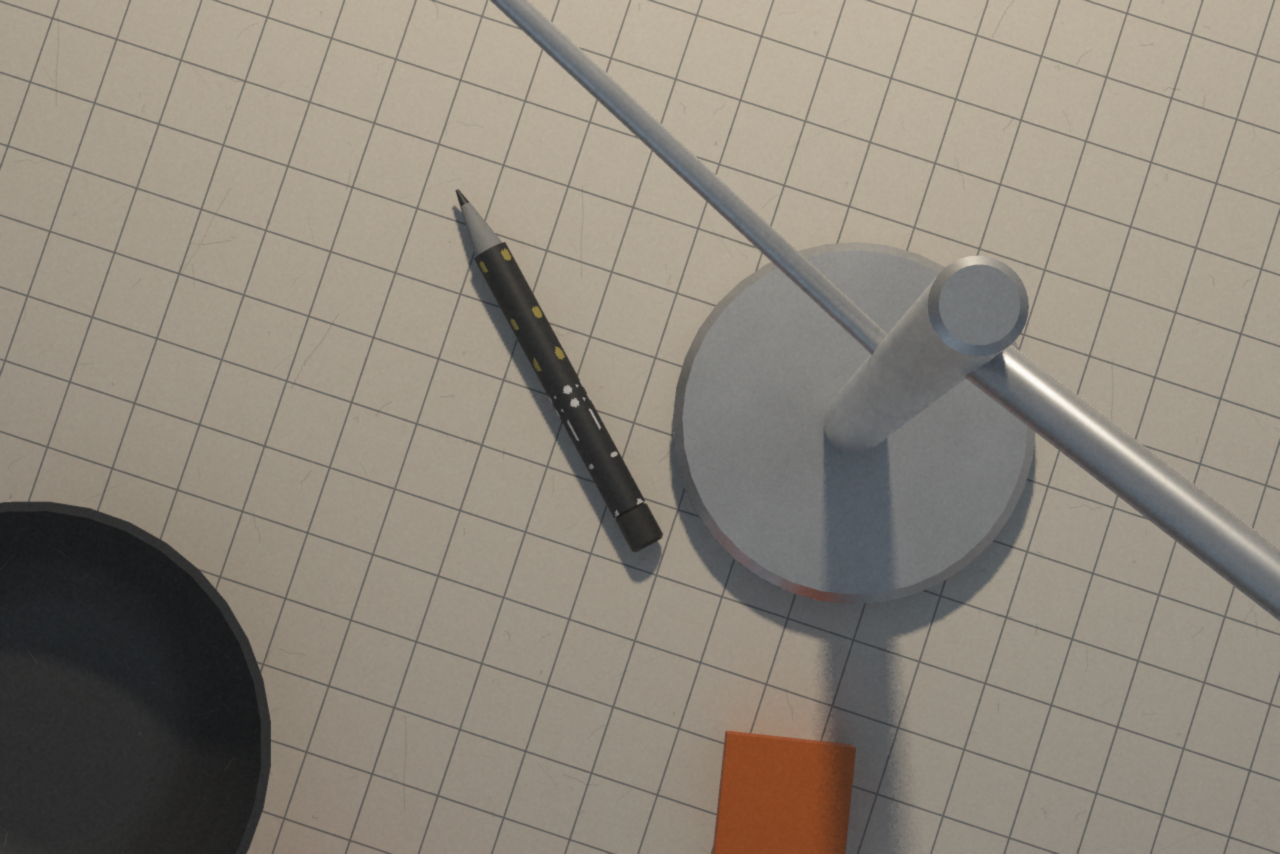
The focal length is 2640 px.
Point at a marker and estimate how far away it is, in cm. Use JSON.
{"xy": [561, 382], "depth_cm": 83.6}
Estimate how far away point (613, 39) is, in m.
0.856
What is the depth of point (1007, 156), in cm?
85.3
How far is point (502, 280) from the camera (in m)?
0.839
